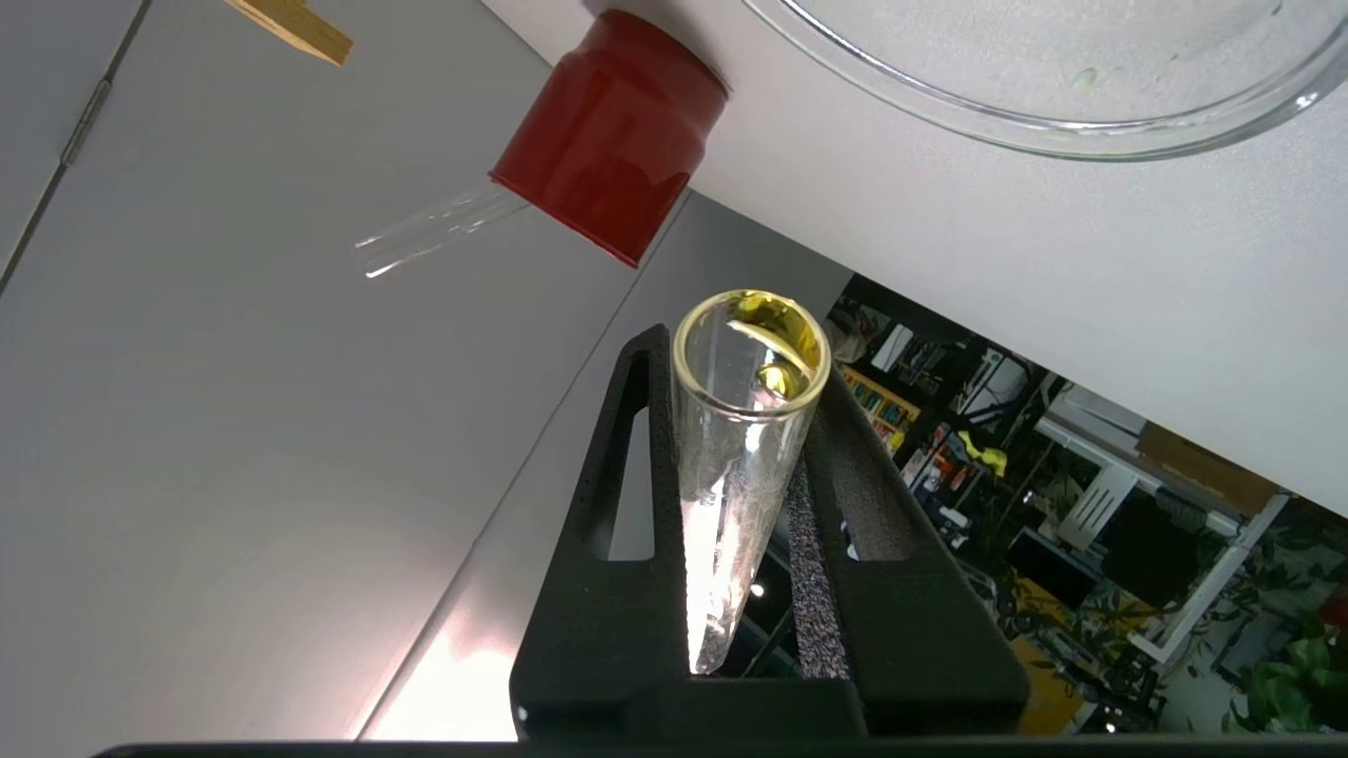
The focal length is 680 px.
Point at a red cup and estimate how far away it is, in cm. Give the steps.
Pixel: (601, 156)
Edge pixels: (561, 221), (674, 41)
Size in pixels = sqrt((674 - 561)^2 + (221 - 41)^2) = 213 px
Real size: about 9.0 cm
Distance = focal length * real size / size in pixels = 680 * 9.0 / 213 = 28.7 cm
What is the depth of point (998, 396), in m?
2.38
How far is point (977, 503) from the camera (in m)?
2.65
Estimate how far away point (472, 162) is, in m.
0.48
